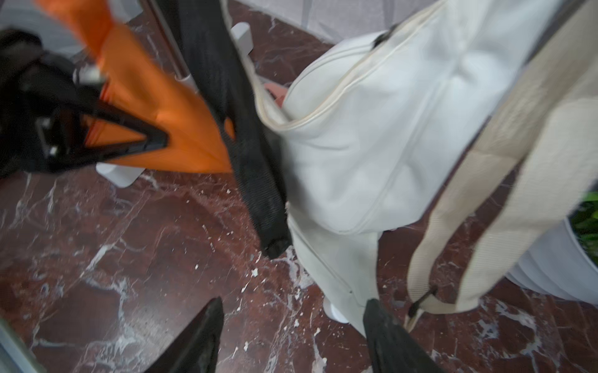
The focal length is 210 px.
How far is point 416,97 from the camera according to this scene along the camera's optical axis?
13.2 cm

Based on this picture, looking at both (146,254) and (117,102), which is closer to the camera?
(117,102)

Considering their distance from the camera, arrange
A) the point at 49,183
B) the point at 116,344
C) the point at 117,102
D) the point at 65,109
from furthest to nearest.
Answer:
the point at 49,183
the point at 116,344
the point at 117,102
the point at 65,109

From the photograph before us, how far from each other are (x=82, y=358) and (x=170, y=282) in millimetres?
118

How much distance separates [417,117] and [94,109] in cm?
21.8

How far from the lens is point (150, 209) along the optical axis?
13.04 inches

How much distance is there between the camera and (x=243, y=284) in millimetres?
293

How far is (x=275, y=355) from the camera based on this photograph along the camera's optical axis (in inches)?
10.32

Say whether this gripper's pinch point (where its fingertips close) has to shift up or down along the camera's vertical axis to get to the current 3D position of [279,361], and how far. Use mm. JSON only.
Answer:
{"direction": "down", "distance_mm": 151}

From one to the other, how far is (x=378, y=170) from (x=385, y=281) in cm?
19.9

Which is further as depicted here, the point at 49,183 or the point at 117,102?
the point at 49,183

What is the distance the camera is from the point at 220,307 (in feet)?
0.304

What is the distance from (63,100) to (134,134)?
4.5 cm

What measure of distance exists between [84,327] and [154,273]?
0.312 ft

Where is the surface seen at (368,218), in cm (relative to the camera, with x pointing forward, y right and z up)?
(19.3, 7.0, -2.6)

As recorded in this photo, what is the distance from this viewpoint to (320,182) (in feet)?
0.644

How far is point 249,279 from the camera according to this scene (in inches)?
11.63

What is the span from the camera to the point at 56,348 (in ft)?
0.851

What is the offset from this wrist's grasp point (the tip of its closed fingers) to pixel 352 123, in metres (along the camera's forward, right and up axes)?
(0.061, 0.044, 0.095)

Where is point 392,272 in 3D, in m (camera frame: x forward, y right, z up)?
(0.305, 0.147, -0.115)

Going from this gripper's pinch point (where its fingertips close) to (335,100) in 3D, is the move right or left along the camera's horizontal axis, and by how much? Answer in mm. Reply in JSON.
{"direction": "right", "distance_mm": 30}

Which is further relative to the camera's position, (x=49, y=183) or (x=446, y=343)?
(x=49, y=183)

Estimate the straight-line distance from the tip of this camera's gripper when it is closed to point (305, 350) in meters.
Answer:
0.222

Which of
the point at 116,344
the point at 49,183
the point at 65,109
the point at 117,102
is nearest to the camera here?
the point at 65,109

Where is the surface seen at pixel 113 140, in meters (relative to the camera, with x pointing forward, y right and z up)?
(0.169, -0.143, 0.036)

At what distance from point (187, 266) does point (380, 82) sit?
1.030 feet

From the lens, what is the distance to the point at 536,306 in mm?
293
